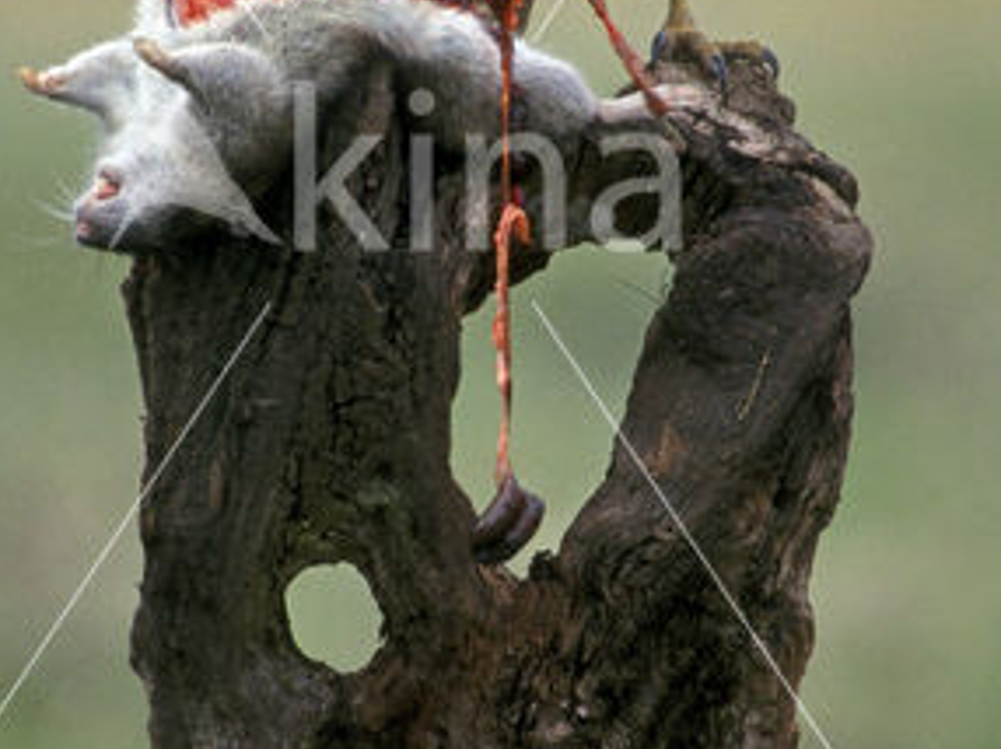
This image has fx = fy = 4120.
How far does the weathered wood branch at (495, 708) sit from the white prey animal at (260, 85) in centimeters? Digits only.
26
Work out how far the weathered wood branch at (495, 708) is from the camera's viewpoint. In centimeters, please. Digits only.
156
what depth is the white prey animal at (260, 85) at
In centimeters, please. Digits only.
149
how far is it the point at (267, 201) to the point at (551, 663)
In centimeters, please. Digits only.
21
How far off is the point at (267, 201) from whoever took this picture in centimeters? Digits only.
152
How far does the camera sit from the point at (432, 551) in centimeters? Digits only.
153
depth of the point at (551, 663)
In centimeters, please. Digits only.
157
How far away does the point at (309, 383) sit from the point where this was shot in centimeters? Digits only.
151
